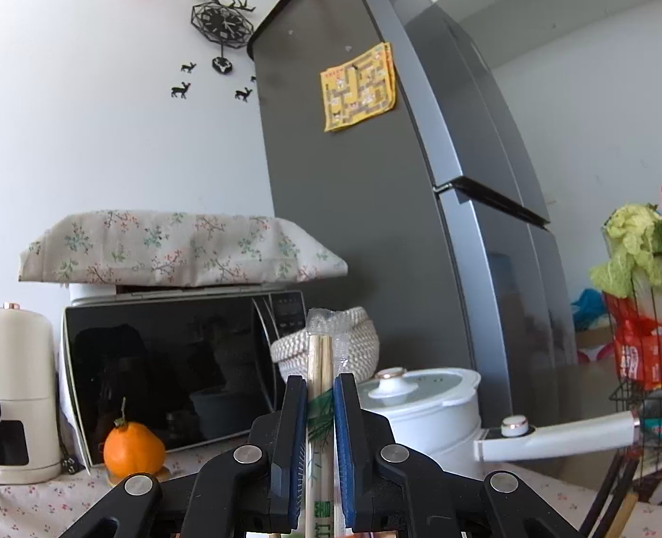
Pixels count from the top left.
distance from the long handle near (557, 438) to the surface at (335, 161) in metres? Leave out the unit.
0.802
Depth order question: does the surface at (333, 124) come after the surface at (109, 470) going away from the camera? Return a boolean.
True
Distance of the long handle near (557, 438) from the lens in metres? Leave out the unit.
0.311
